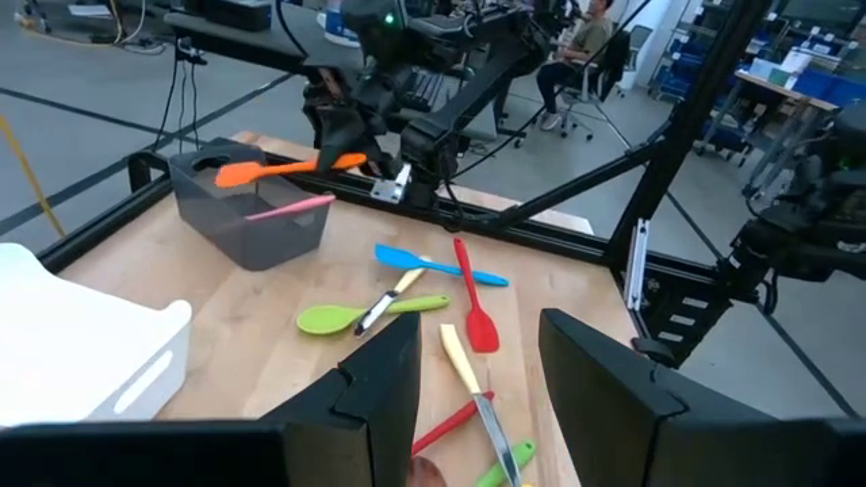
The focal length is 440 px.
How far does the TCP still need to travel forward to reach the level of the green spoon located at 322,319?
=> 34.3cm.
What side-to-side motion aligns the claw with the green spoon located at 322,319?
=> Left: 14.0cm.
